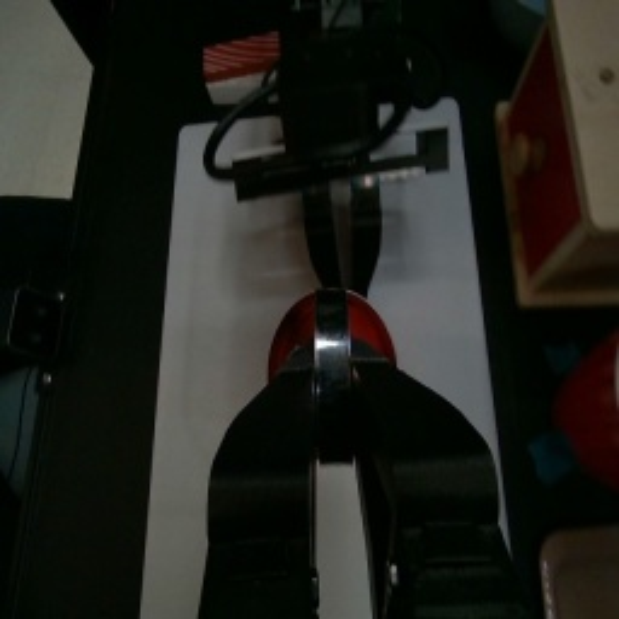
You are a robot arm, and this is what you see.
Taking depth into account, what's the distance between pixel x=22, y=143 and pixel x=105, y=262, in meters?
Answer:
1.197 meters.
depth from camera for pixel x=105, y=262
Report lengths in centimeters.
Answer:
35.5 centimeters.
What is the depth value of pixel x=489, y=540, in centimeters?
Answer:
6.9 centimeters.
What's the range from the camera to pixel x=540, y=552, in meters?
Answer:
0.252 meters.
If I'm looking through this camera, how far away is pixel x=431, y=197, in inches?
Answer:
12.9 inches.
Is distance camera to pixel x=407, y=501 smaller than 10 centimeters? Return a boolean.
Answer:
True
